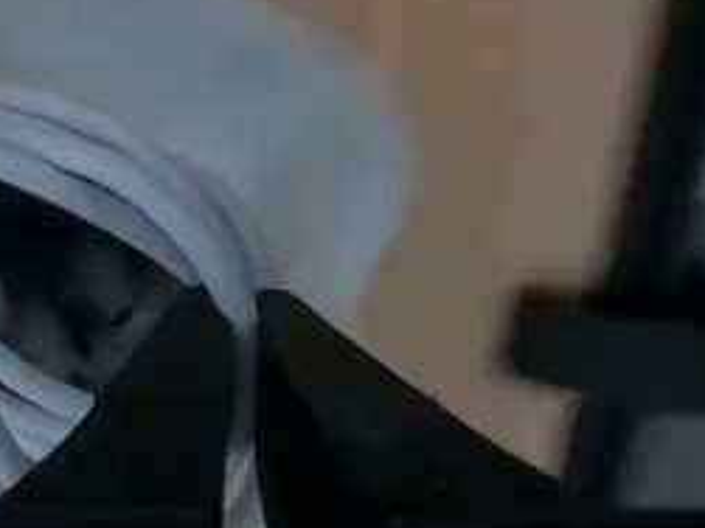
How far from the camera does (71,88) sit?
23.0cm

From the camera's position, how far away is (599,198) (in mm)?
246

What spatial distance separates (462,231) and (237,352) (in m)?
0.163

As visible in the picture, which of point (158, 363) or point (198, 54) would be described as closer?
point (158, 363)

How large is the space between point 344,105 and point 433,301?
0.196ft

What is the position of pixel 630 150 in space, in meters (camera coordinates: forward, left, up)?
(0.241, -0.067, 0.029)

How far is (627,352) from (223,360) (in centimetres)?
19.2

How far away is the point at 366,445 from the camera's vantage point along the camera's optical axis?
71 mm

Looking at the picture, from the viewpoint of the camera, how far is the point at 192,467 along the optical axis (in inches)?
2.56

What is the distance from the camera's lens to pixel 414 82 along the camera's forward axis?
23.3 centimetres

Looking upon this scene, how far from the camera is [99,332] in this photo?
0.237m

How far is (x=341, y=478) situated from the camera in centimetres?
7.0

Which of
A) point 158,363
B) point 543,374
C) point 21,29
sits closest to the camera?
point 158,363

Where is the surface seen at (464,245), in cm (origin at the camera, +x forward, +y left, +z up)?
(25.1, -2.8, 0.5)

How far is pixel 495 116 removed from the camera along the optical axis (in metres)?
0.237

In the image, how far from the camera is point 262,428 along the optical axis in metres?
0.093

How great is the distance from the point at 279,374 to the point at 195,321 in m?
0.012

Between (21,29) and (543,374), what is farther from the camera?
(543,374)

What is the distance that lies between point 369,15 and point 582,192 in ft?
0.230

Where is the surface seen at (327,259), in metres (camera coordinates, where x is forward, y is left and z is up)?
(0.250, 0.008, 0.001)

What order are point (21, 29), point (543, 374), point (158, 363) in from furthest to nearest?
point (543, 374)
point (21, 29)
point (158, 363)

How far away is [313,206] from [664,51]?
0.300 feet
